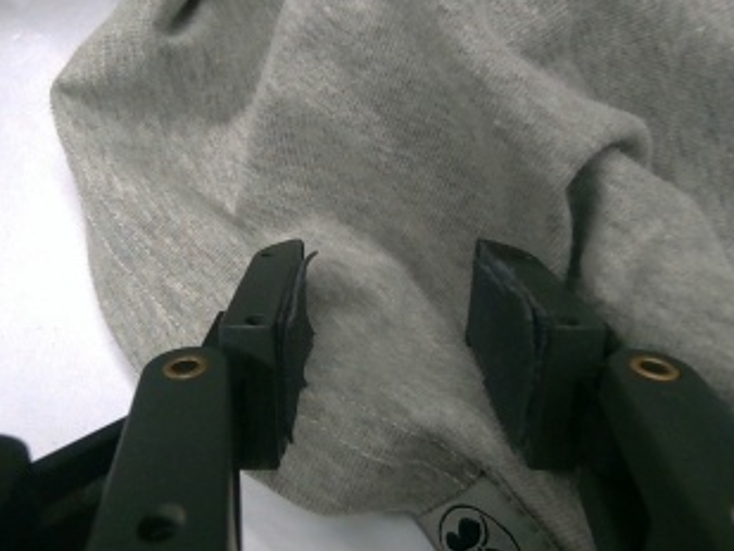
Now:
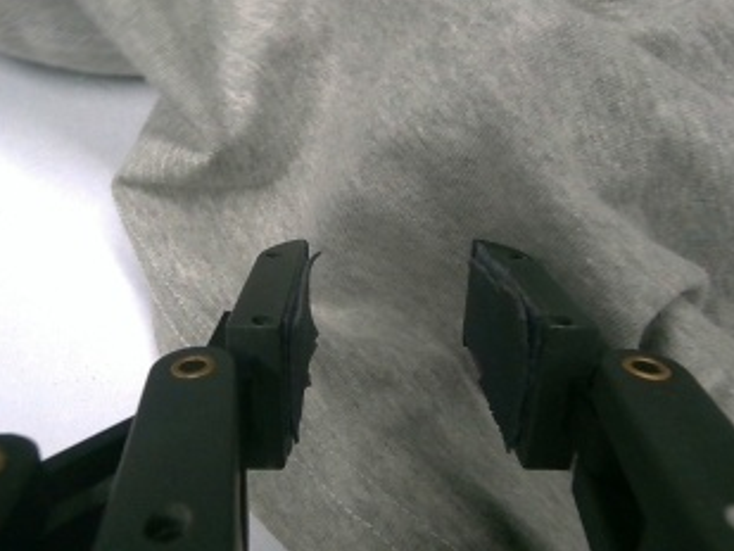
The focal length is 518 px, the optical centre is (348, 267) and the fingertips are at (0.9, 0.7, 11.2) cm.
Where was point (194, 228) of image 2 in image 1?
[137, 146]
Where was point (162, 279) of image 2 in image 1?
[97, 193]
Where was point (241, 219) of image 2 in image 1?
[188, 147]
